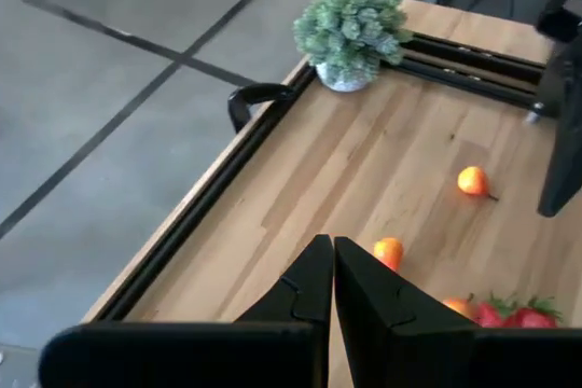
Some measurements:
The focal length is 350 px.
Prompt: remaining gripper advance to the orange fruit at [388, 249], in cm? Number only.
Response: 23.5

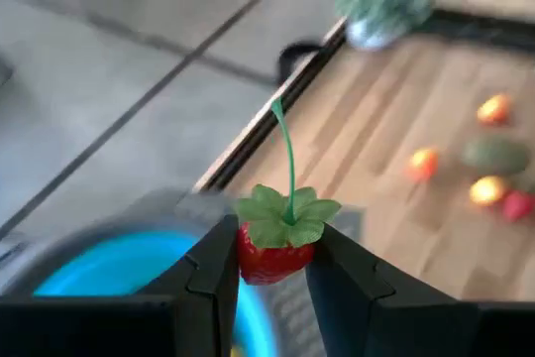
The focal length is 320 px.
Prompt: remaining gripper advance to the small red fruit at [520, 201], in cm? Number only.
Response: 24.2

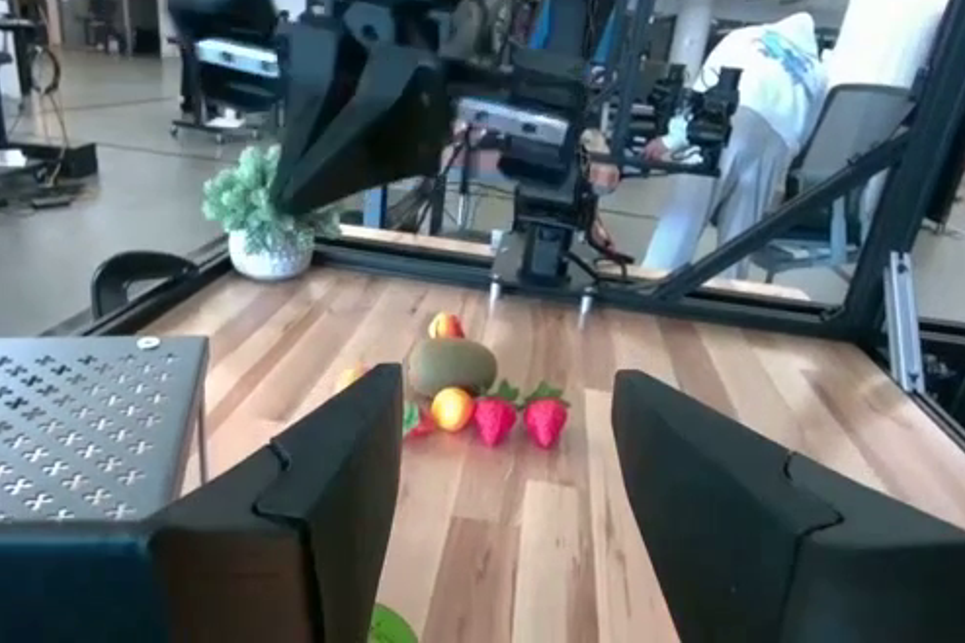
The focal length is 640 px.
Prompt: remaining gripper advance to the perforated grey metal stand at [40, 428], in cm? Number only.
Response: 9.6

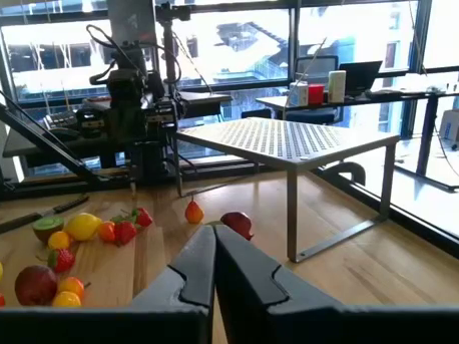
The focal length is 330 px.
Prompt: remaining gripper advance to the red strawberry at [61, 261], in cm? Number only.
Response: 27.2

